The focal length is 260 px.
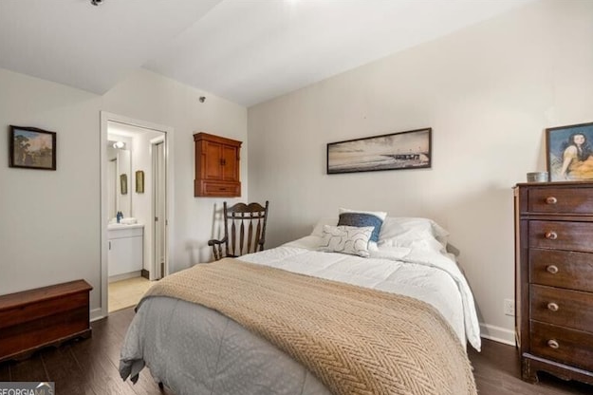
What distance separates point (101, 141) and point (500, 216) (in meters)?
3.77

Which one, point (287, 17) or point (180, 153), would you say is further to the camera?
point (180, 153)

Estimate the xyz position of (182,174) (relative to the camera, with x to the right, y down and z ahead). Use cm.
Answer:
(-145, -29, 331)

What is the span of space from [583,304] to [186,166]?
12.3ft

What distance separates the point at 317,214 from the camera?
3.26 m

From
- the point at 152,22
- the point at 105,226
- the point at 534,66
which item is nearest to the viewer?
the point at 152,22

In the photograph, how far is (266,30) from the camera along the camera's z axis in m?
2.27

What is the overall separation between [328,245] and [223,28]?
6.77ft

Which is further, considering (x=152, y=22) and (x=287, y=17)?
(x=287, y=17)

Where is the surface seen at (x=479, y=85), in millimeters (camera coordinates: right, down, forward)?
(1590, -966, 2237)

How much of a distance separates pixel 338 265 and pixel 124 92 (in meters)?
2.84

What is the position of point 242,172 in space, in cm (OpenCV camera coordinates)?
(-84, -39, 405)

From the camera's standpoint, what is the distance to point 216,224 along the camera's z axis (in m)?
3.66

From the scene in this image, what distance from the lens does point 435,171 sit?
244 centimetres

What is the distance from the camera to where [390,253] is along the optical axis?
199 cm

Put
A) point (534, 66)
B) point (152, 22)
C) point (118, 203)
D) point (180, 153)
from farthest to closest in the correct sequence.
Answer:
point (118, 203) → point (180, 153) → point (534, 66) → point (152, 22)

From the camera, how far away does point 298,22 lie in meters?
2.17

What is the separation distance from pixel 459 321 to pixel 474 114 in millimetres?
1797

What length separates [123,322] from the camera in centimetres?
254

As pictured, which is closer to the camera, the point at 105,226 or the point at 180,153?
the point at 105,226

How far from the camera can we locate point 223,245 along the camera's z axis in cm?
367

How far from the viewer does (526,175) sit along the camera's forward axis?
78.1 inches

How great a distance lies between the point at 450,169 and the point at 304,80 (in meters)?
2.00
